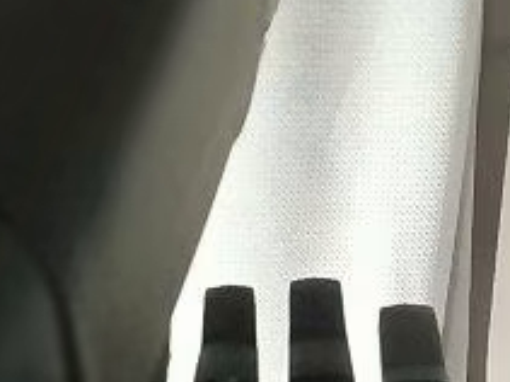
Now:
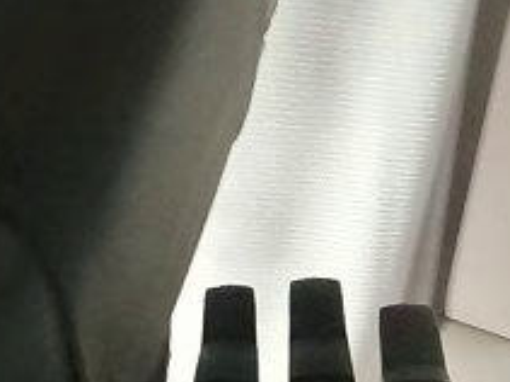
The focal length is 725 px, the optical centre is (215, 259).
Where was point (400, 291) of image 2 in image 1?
hidden
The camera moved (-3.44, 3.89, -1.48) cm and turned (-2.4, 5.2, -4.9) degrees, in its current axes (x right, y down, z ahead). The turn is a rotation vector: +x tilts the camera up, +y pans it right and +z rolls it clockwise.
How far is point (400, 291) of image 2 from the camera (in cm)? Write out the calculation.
In image 1: hidden, so can't triangulate
Estimated depth: about 47.6 cm
